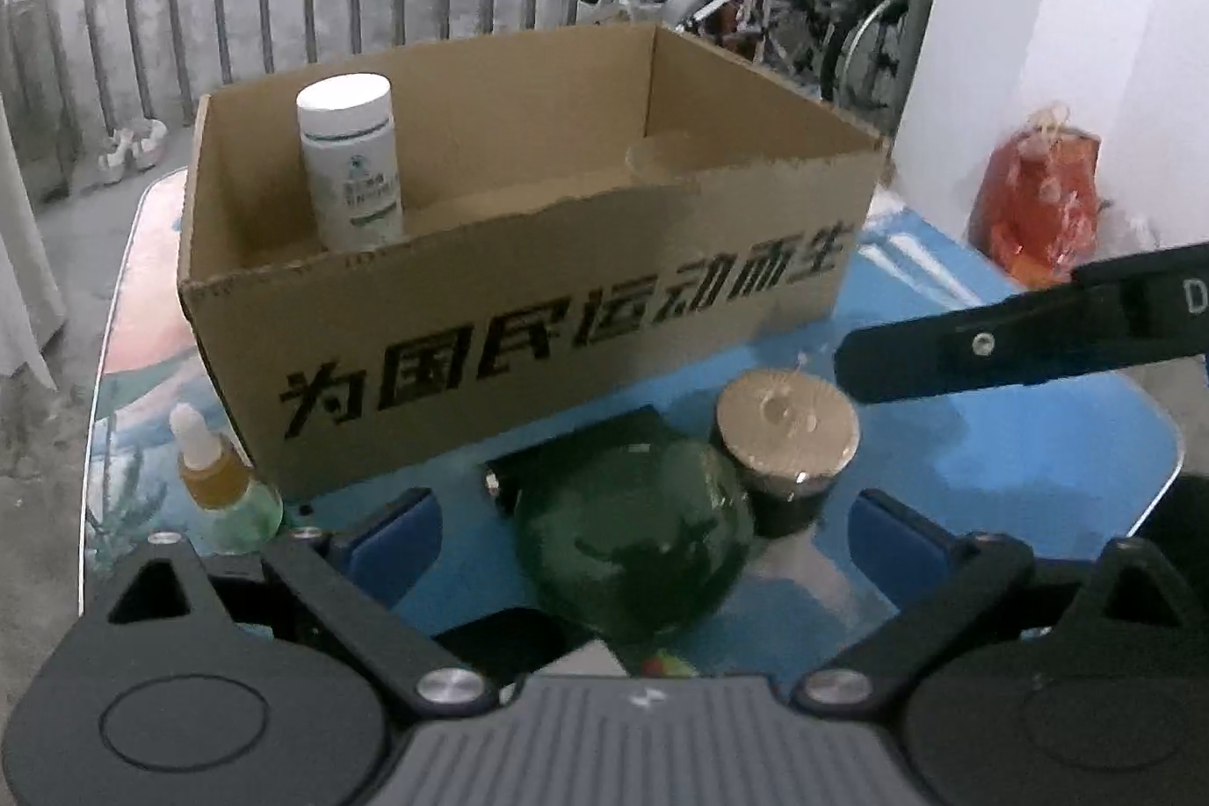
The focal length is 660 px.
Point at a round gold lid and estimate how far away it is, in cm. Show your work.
Position in the image: (783, 423)
Edge pixels: (717, 406), (858, 444)
Apparent span = sqrt((858 - 717)^2 + (444 - 406)^2) = 146 px
Real span ≈ 5.6 cm
Distance = focal length * real span / apparent span = 660 * 5.6 / 146 = 25.3 cm
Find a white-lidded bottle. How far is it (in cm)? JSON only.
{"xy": [343, 113], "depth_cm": 29.3}
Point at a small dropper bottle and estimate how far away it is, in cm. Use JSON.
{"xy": [246, 510], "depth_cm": 17.8}
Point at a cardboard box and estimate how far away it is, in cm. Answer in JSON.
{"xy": [622, 204], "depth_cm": 23.4}
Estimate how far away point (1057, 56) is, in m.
1.116
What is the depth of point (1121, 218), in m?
1.296
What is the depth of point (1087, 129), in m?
1.279
